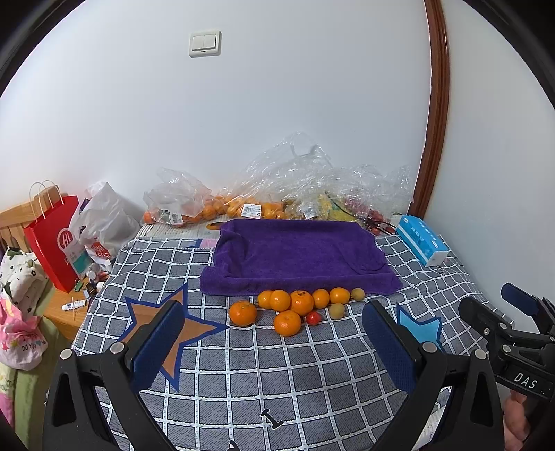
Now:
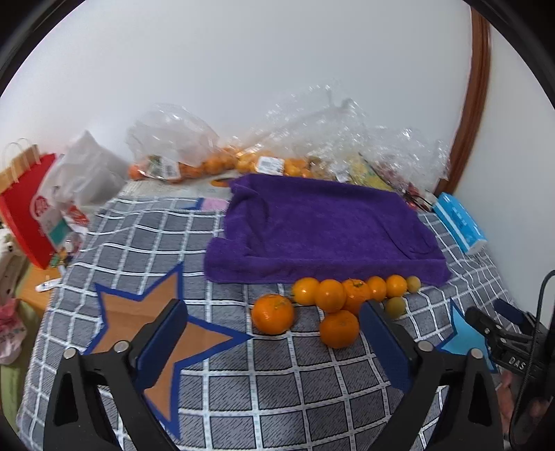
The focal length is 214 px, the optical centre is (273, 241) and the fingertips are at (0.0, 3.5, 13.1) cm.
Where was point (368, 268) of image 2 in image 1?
[314, 283]
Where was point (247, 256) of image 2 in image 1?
[227, 277]
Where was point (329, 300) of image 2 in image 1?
[277, 304]
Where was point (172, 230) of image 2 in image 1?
[179, 262]
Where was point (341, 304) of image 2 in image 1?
[286, 306]
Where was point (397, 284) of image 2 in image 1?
[339, 294]
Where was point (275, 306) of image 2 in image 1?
[242, 307]
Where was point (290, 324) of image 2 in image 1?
[254, 320]
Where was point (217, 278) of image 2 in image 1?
[208, 292]
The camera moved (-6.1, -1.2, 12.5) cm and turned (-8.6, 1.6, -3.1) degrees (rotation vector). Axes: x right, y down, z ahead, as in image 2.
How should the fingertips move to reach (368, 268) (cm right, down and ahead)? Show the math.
In image 1: (314, 283)
Lens distortion: too large to triangulate
Depth ≈ 24.7 cm
Right of the camera ≈ 11.8 cm
Down from the camera ≈ 3.4 cm
From the fingertips = (right, down, depth) - fingertips = (11.8, 3.4, 24.7) - (0.0, 3.5, 13.1) = (11.8, -0.1, 11.6) cm
Between the fingers? no
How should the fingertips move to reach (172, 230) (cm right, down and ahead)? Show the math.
In image 1: (179, 262)
Lens distortion: small
With the camera's turn undone = (179, 262) rotated by (8.6, -1.6, 3.1) degrees = (172, 225)
Disparity in y = 225 - 230 = -5 px, too small to triangulate
Depth ≈ 29.2 cm
Right of the camera ≈ -15.0 cm
Down from the camera ≈ -1.6 cm
From the fingertips = (right, down, depth) - fingertips = (-15.0, -1.6, 29.2) - (0.0, 3.5, 13.1) = (-15.0, -5.1, 16.1) cm
Between the fingers? no
